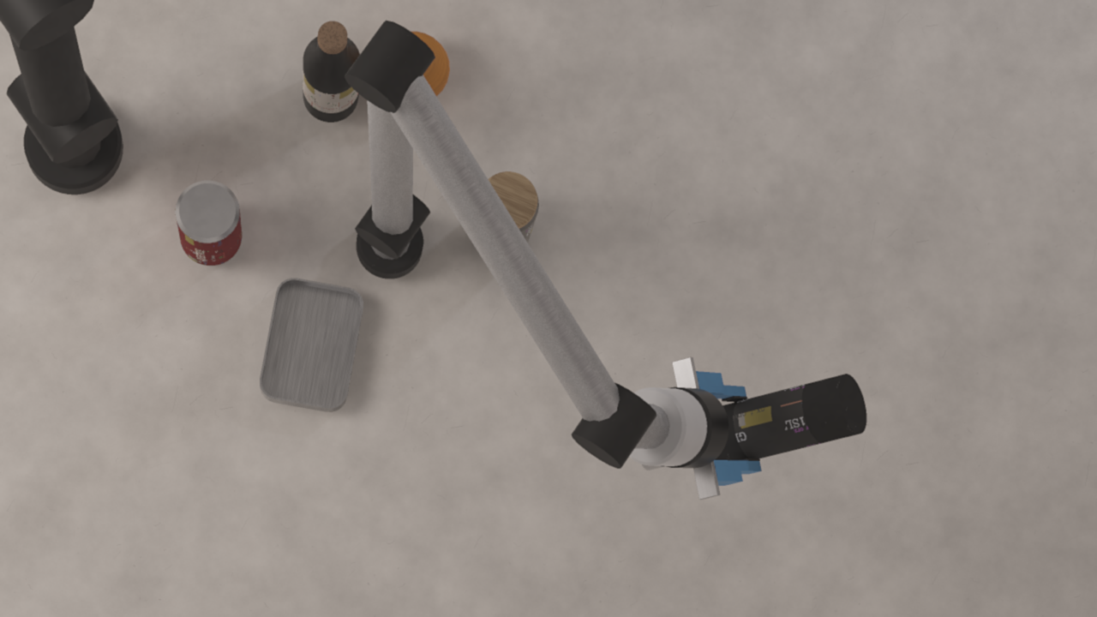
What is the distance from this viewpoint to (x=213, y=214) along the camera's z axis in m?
3.136

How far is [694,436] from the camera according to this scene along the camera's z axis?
9.249ft

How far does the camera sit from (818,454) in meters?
3.261

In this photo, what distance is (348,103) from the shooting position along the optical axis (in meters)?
3.237

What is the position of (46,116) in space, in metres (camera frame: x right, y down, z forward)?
(-0.498, -0.190, 3.026)

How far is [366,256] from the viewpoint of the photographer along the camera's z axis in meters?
3.229

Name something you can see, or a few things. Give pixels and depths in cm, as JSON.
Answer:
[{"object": "bottle", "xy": [329, 74], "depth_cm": 313.3}, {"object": "can", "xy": [209, 223], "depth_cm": 313.4}]

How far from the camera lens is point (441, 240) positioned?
3274 mm

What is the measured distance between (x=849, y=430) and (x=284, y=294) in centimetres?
66.5

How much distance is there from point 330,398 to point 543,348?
1.871 feet

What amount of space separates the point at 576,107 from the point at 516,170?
9.7cm

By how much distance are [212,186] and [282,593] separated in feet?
1.415

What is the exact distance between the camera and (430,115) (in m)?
2.618

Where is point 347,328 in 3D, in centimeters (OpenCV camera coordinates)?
(-21.4, 2.1, 324.4)

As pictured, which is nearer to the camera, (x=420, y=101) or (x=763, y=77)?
(x=420, y=101)

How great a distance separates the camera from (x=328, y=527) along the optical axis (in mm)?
3204

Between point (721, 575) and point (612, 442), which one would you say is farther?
point (721, 575)
